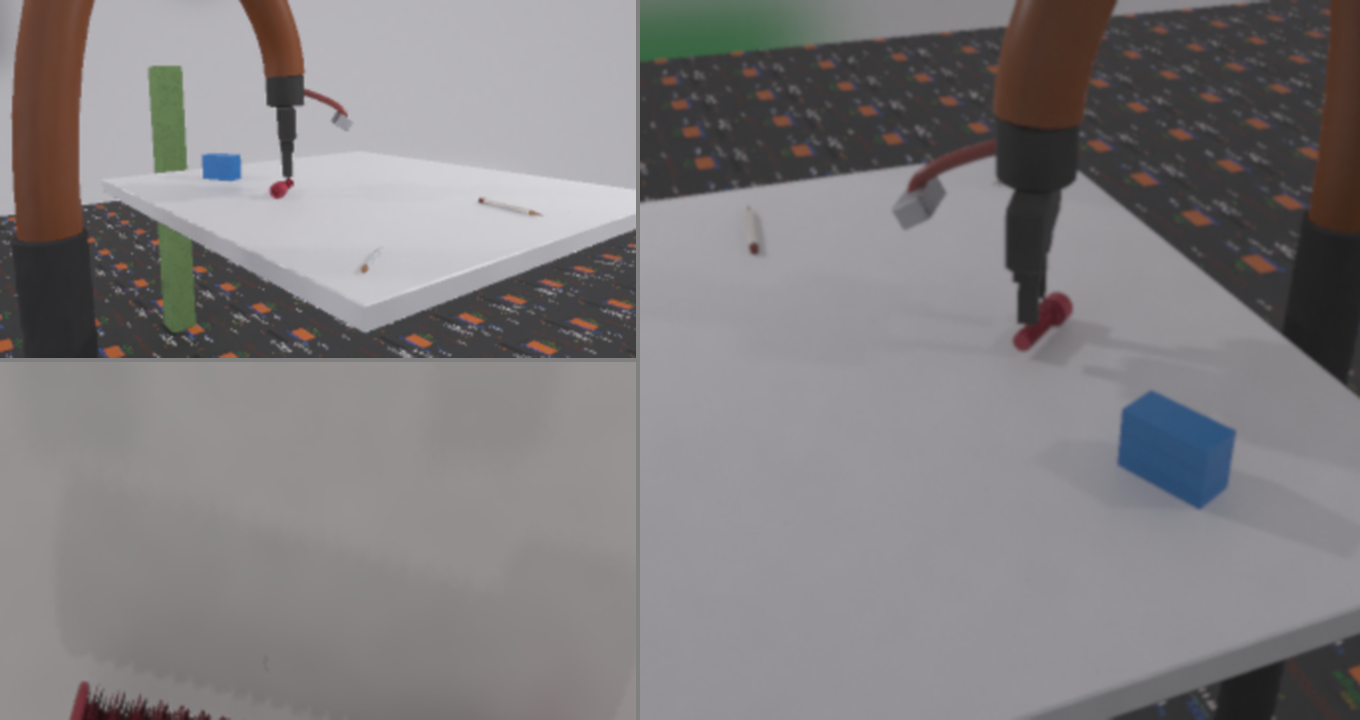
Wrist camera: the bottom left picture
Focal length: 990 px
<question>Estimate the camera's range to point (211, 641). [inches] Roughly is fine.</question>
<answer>6 inches</answer>
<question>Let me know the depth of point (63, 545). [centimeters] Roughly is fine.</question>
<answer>14 centimeters</answer>
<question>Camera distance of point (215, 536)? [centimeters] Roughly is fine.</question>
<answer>14 centimeters</answer>
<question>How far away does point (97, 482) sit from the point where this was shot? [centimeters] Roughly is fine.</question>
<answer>14 centimeters</answer>
